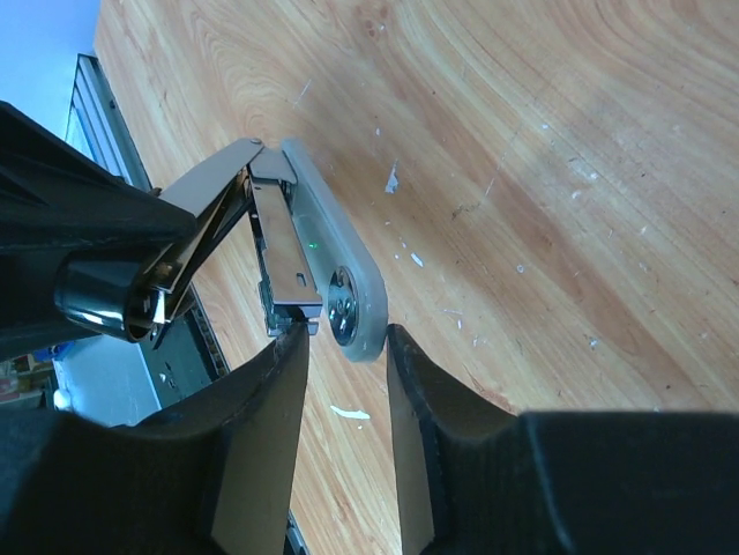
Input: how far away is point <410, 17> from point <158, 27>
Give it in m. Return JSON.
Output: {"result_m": 0.311}
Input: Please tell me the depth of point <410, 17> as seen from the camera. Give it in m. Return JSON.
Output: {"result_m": 0.213}
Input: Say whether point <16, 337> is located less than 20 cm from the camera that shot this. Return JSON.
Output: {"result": true}
